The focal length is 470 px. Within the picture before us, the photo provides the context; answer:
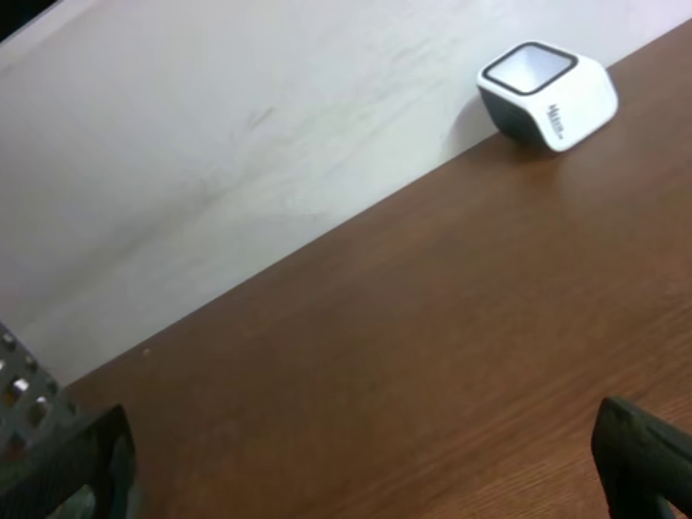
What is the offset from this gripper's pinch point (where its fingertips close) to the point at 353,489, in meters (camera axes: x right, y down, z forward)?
(0.002, 0.112, 0.201)

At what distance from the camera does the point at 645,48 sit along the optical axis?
0.561m

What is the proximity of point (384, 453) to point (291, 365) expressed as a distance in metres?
0.159

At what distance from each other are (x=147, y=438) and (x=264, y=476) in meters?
0.192

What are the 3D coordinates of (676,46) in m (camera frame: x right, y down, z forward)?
(0.384, -0.247, 0.522)

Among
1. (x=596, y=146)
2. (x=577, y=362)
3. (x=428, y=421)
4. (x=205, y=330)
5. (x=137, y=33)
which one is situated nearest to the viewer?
(x=577, y=362)

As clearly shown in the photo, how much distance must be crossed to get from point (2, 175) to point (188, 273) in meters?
0.246

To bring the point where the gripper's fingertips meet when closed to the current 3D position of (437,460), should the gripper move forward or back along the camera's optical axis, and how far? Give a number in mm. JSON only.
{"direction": "forward", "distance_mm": 184}

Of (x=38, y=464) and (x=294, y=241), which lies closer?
(x=38, y=464)

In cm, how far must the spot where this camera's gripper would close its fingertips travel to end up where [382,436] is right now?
23.9

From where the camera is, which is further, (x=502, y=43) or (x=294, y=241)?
(x=294, y=241)

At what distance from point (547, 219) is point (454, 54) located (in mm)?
264

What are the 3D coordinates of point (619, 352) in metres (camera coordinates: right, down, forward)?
(0.162, 0.055, 0.268)

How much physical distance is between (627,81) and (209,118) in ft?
1.613

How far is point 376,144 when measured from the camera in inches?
23.55

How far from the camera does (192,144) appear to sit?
0.582m

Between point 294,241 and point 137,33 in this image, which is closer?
point 137,33

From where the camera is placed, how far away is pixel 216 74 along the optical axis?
21.55 inches

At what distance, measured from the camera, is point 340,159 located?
0.604 metres

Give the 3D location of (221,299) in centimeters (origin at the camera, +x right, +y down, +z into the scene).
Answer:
(-17.4, 5.6, 66.4)

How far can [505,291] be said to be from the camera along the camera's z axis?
0.363 metres

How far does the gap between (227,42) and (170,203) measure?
0.212 metres

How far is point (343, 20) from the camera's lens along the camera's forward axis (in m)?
0.531

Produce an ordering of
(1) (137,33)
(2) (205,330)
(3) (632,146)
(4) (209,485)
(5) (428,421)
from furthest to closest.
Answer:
(2) (205,330) → (1) (137,33) → (3) (632,146) → (4) (209,485) → (5) (428,421)

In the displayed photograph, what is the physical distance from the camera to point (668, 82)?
471 millimetres

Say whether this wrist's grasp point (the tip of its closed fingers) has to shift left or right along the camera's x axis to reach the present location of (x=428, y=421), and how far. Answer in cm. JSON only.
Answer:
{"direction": "right", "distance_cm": 5.1}

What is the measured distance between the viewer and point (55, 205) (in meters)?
0.605
